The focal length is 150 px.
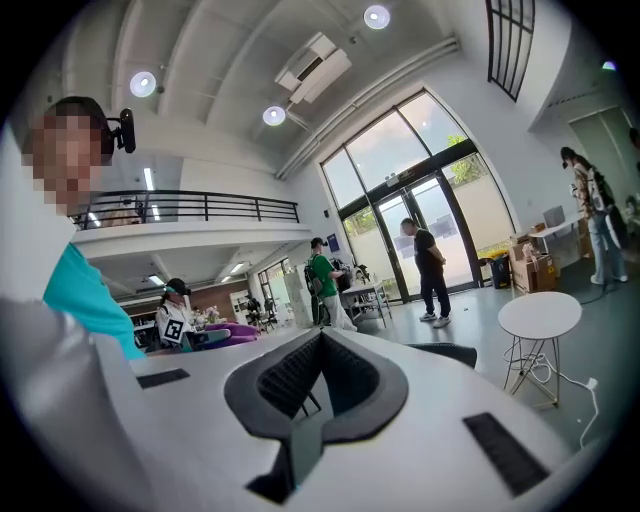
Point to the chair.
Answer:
[447,353]

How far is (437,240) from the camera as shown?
2600mm

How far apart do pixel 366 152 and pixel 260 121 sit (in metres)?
3.43

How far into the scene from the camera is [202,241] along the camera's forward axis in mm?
2593

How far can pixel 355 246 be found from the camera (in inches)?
156.20

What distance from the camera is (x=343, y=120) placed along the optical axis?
3.23m

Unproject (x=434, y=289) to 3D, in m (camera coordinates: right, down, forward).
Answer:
(1.551, 0.462, 1.754)

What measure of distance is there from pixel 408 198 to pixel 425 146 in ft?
4.11

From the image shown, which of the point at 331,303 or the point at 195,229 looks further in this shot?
the point at 195,229

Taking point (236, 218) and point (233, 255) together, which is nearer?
point (236, 218)

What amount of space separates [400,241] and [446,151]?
2.16 meters

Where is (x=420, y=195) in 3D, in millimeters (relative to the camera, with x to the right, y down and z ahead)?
(2093, -1261, 2716)

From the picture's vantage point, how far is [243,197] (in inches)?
147.18

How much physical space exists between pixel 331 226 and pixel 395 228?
1.65 m

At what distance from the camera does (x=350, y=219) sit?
13.106 feet

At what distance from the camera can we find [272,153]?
16.123 feet

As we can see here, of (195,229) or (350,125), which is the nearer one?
(195,229)

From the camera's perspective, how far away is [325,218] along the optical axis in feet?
13.72
